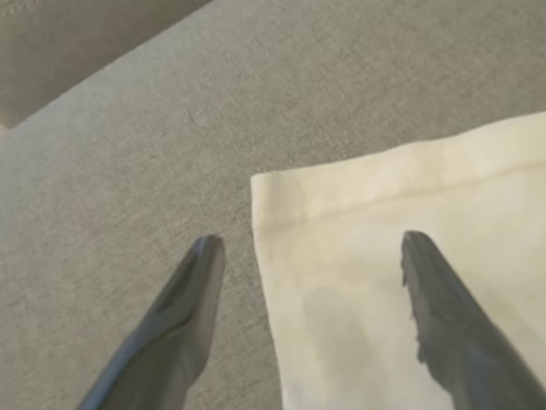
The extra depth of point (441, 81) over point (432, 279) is 6.0 centimeters.
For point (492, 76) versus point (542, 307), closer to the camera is point (542, 307).
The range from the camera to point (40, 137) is 20.7 centimeters.
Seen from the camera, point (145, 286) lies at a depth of 15.1 centimeters.
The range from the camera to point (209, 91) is 17.8 centimeters.
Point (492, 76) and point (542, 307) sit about 7.6 centimeters from each other.
